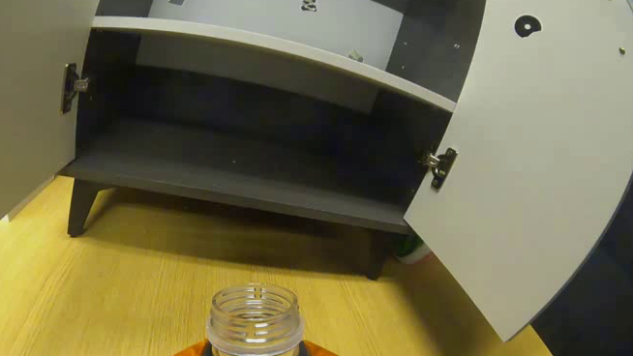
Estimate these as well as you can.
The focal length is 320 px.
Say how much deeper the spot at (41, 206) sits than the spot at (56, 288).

~116 mm

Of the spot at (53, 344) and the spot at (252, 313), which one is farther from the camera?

the spot at (53, 344)

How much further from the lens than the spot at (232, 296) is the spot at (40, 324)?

~47 mm

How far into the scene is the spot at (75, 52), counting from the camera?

~221 mm

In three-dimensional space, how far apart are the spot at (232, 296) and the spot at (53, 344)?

~243 mm

